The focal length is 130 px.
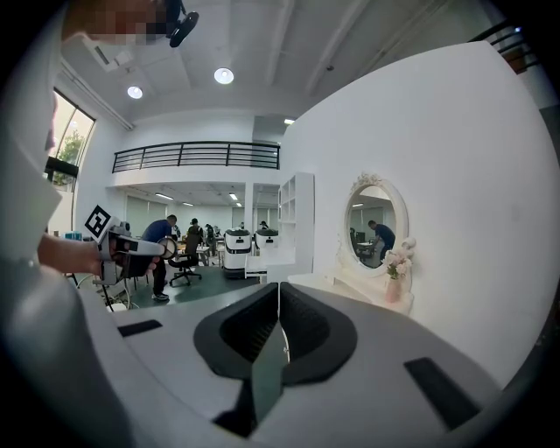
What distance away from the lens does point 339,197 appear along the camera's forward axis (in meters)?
1.15

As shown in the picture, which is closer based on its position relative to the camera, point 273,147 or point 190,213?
point 273,147

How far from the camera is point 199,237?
2623 mm

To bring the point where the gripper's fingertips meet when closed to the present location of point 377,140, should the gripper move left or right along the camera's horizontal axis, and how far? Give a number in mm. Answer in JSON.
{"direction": "right", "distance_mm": 662}

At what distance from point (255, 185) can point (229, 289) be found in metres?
2.92

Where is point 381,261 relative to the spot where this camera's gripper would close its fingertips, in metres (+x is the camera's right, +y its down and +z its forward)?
(0.637, 0.196, 0.579)

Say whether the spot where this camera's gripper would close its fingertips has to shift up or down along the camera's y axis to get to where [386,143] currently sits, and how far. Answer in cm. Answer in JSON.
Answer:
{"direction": "up", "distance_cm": 53.4}

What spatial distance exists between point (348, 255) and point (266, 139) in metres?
4.99

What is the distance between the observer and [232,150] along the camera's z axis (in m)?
3.84

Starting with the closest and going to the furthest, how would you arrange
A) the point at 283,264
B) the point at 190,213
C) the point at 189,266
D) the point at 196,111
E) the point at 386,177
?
the point at 386,177 < the point at 283,264 < the point at 189,266 < the point at 196,111 < the point at 190,213

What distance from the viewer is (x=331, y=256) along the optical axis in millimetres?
1233

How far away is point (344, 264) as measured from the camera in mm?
1004

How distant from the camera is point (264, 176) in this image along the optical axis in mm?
3759

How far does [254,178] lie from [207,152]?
184.4cm

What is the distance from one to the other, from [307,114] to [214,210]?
5635mm

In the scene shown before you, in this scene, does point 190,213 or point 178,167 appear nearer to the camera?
point 178,167

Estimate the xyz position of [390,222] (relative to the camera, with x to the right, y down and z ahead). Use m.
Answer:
(0.654, 0.009, 0.645)

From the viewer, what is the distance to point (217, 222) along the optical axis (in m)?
5.99

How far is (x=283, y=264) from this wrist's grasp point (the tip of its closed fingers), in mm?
1528

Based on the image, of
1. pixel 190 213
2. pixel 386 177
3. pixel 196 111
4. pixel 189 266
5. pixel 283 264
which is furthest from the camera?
pixel 190 213

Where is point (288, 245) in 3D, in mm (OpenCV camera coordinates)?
(148, 399, 2140)

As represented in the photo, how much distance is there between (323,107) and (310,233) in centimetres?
163.3

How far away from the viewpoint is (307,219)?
63.78 inches

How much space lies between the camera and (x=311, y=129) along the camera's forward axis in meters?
1.69

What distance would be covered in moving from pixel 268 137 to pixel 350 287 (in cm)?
525.0

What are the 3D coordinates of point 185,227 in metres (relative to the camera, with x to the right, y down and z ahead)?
(-4.650, 0.298, 5.820)
